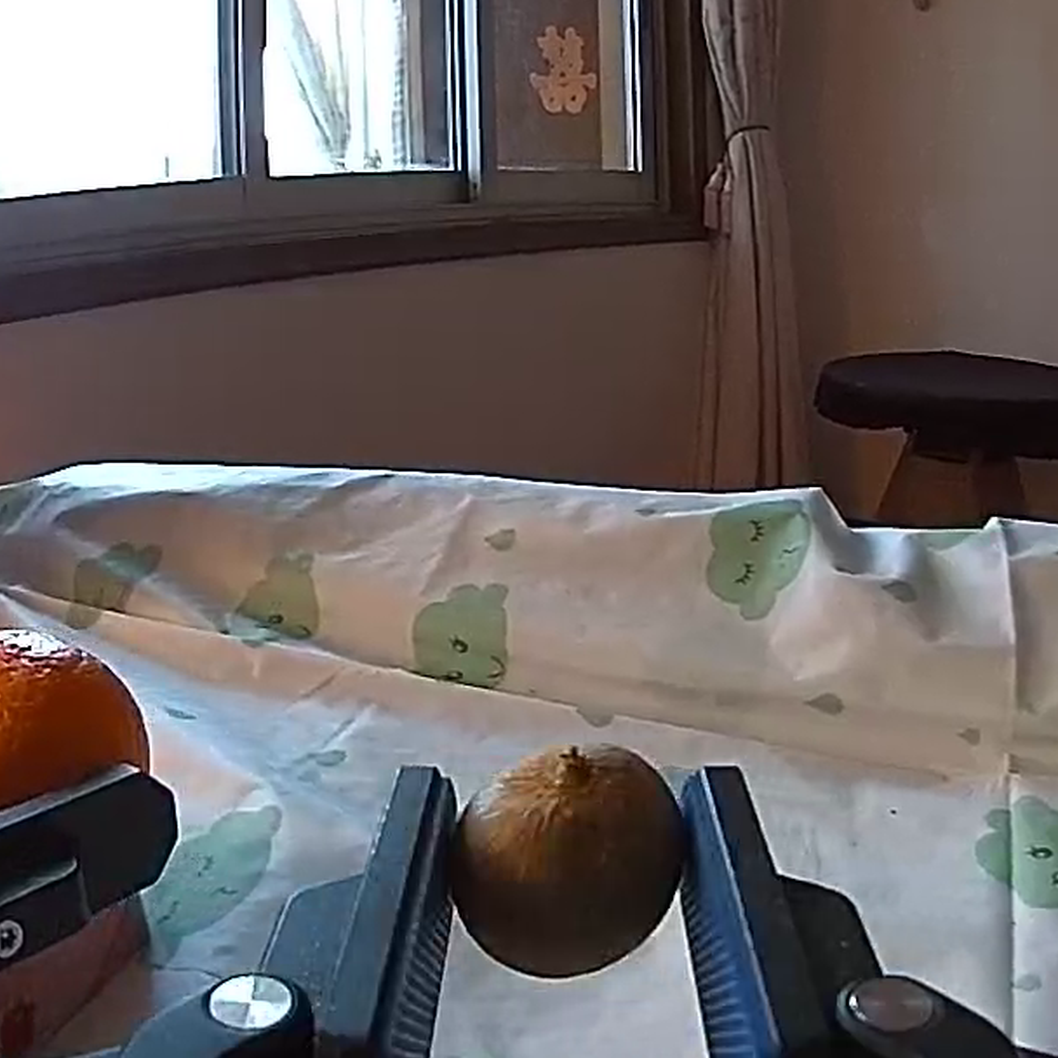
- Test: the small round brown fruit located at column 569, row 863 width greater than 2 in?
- no
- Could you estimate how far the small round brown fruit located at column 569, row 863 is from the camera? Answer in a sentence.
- Seen from the camera, the small round brown fruit located at column 569, row 863 lies at a depth of 4.1 in.
